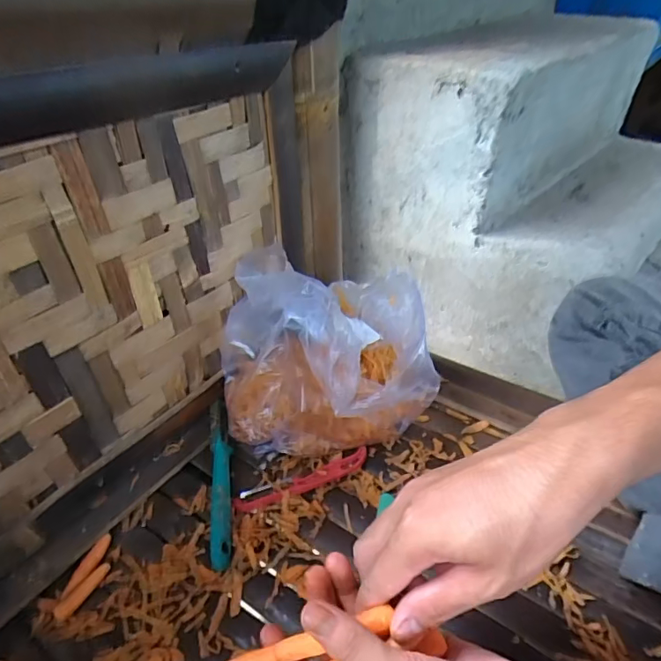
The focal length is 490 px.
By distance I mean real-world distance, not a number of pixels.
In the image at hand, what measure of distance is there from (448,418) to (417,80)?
66.2 centimetres

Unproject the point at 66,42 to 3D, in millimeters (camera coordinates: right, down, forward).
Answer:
(-161, -175, 307)

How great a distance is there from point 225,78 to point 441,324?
841 mm

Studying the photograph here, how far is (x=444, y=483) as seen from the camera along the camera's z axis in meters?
0.25

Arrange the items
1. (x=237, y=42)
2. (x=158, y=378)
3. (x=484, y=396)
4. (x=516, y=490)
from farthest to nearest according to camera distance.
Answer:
(x=484, y=396), (x=158, y=378), (x=237, y=42), (x=516, y=490)

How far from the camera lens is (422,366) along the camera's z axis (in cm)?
45.6

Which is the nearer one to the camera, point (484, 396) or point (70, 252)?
point (70, 252)

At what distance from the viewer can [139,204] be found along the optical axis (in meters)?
0.39

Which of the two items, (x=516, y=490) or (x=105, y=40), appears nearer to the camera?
(x=516, y=490)

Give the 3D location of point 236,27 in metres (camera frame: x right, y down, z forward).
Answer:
(-0.076, -0.245, 0.410)

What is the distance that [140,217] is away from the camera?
390mm

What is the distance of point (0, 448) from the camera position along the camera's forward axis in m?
0.35

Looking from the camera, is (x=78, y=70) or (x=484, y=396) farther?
(x=484, y=396)

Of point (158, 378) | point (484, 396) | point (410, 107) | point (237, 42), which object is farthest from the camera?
point (410, 107)

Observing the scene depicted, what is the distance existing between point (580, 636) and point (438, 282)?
0.81 metres

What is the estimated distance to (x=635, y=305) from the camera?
45.8cm

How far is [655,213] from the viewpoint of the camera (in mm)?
1140

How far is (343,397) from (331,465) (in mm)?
72

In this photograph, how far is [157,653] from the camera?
0.35m

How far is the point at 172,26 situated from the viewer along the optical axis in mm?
351

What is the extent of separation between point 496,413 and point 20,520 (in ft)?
1.46

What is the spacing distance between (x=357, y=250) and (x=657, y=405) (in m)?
1.03

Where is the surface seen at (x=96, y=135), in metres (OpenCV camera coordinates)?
(-0.162, -0.134, 0.345)
